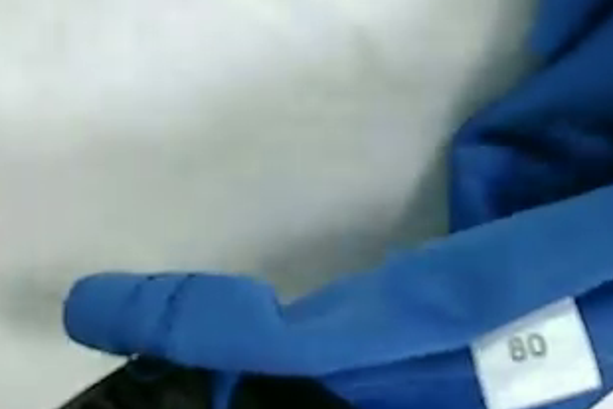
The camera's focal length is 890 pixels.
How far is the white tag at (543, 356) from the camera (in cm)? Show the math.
Actual span ≈ 1.6 cm
Endpoints: (478, 378), (587, 342)
Apparent span = sqrt((587 - 478)^2 + (378 - 342)^2) = 115 px
Distance from the camera = focal length * actual span / apparent span = 890 * 1.6 / 115 = 12.4 cm
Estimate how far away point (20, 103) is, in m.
0.129
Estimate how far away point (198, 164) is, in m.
0.141
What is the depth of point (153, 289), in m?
0.125
